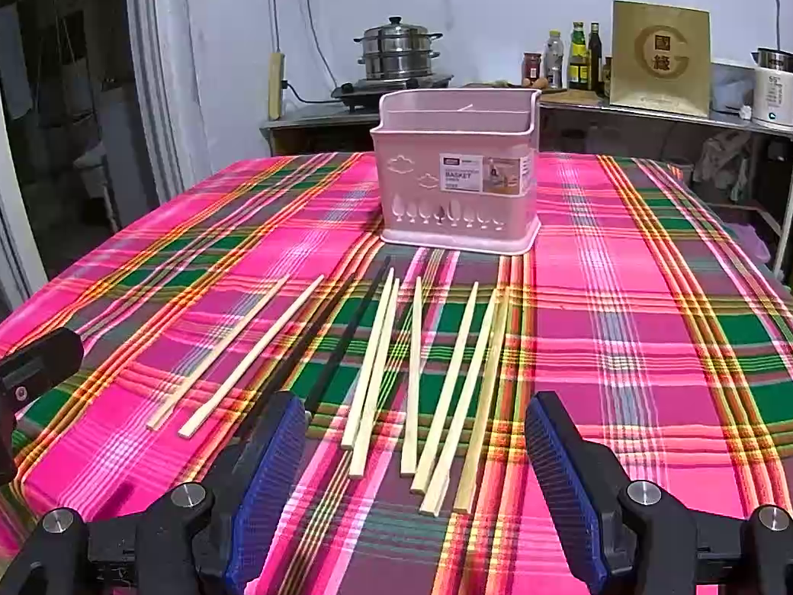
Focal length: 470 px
(1) The pink utensil basket at [454, 152] is staying where it is; to get the kettle at [777, 87] there, must it go farther from the camera or closer to it?
Solution: Closer.
(2) Pick the kettle at [777, 87] as your reference: is the pink utensil basket at [454, 152] to the left or to the right in the frame?
Solution: Left.
(3) Based on the image, is the pink utensil basket at [454, 152] less than 78 millimeters across? True or false?
Solution: False.
